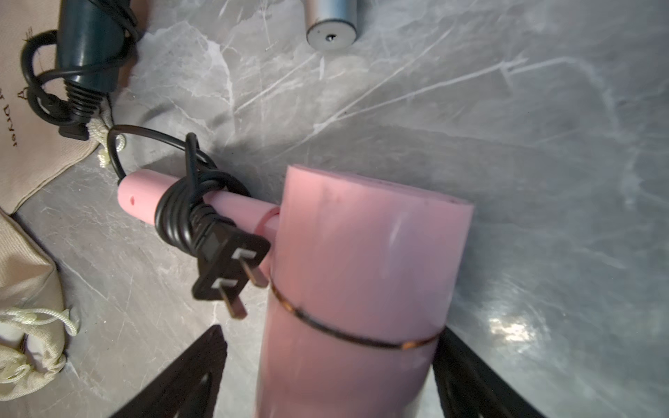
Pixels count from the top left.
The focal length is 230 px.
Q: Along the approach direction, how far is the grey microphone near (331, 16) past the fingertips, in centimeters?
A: 7 cm
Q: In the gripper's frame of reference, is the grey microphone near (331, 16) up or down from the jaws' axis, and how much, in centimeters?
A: Up: 11 cm
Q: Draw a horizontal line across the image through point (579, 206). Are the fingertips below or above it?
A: Below
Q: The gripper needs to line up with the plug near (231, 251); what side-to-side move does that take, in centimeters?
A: Left: 3 cm
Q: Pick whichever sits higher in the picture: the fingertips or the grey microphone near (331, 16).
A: The grey microphone near (331, 16)
